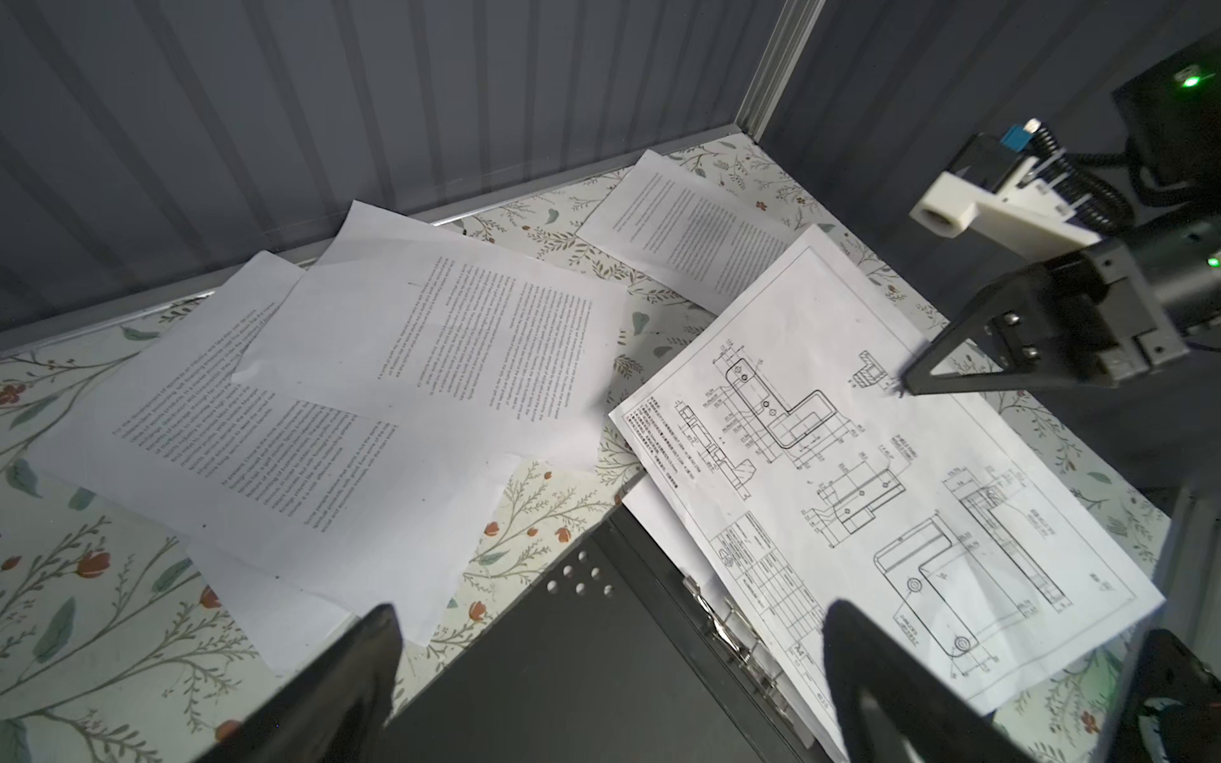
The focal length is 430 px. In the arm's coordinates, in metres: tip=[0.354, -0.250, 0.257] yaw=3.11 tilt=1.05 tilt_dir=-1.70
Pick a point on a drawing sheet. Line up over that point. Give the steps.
Drawing sheet: pixel (837, 488)
Going straight down, the gripper lands at: (544, 665)
Offset right in the image ~ 0.189 m
Offset up in the image ~ 0.095 m
Image right, in the arm's axes = (cos(yaw), sin(yaw)) = (cos(3.11), sin(3.11)) = (-1.000, 0.032)
Image up, in the arm's axes = (-sin(yaw), cos(yaw)) = (-0.032, -1.000)
Move = offset right * image right + offset up * image up = 0.189 * (-1.000, 0.032) + 0.095 * (-0.032, -1.000) = (-0.192, -0.089) m
Goal = tip + move = (0.354, -0.250) + (-0.192, -0.089) = (0.162, -0.339) m
Length of the move = sqrt((-0.192)**2 + (-0.089)**2) = 0.212 m
Lined up before the move (within 0.02 m)? 0.212 >= 0.02, so no
